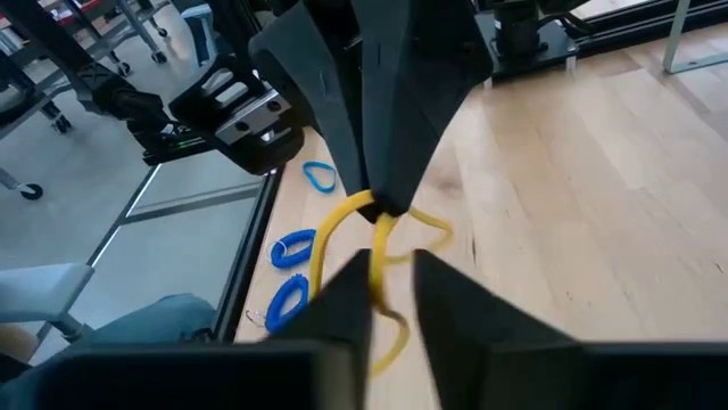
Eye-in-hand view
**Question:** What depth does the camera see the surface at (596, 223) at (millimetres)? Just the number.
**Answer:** 318

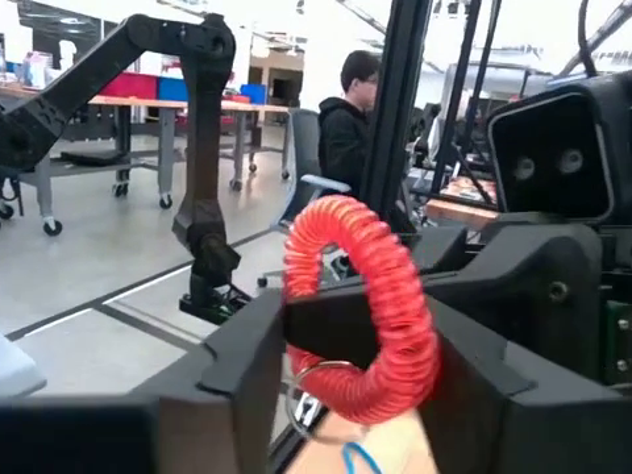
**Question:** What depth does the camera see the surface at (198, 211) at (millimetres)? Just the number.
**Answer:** 590

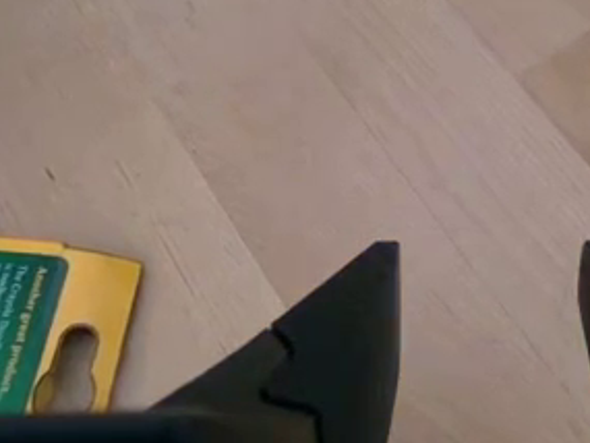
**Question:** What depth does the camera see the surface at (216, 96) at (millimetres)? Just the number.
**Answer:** 206

